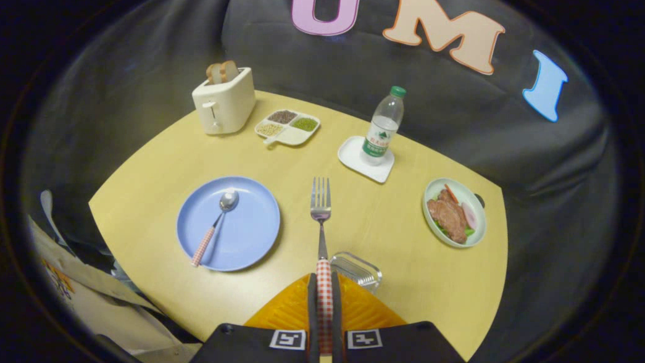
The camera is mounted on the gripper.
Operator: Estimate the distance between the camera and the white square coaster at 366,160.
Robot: 50.4 cm.
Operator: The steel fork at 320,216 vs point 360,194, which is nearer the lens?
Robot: The steel fork at 320,216.
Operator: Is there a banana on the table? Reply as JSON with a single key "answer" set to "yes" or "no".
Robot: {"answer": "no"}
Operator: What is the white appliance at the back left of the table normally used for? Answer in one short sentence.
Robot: It is normally used for toasting slices of bread.
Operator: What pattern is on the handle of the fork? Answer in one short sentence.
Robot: The fork's handle has a red and white checked pattern.
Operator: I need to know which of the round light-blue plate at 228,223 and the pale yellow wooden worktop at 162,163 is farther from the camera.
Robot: The pale yellow wooden worktop.
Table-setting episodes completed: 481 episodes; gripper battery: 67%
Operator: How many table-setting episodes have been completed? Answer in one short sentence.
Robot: 481 table-setting episodes have been completed.
